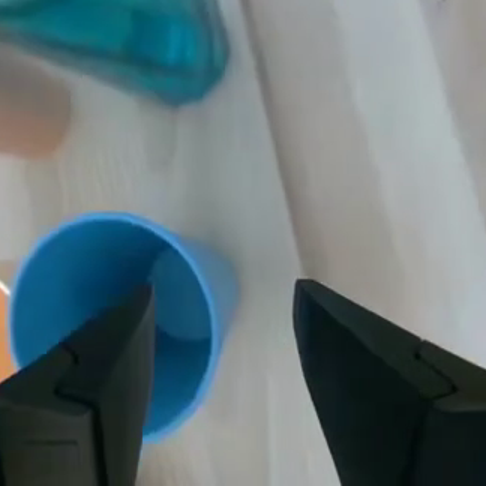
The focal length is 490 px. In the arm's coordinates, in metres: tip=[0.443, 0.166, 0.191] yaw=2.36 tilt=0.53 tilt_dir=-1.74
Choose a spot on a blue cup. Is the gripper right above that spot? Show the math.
Blue cup: pixel (63, 291)
Going straight down, the gripper lands at: (301, 275)
Gap right in the image ≈ -0.082 m
Gap up in the image ≈ -0.003 m
Image right, in the arm's axes = (cos(yaw), sin(yaw)) = (cos(2.36), sin(2.36)) = (-0.710, 0.704)
Image up, in the arm's axes = (-sin(yaw), cos(yaw)) = (-0.704, -0.710)
Move = gap right · image right + gap up · image up = -0.082 · (-0.710, 0.704) + (-0.003) · (-0.704, -0.710) = (0.060, -0.056) m
Goal = tip + move = (0.443, 0.166) + (0.060, -0.056) = (0.503, 0.110) m
Length of the move = √(0.060² + (-0.056)²) = 0.082 m
Lined up (within 0.02 m)? 0.082 ≥ 0.02, so no
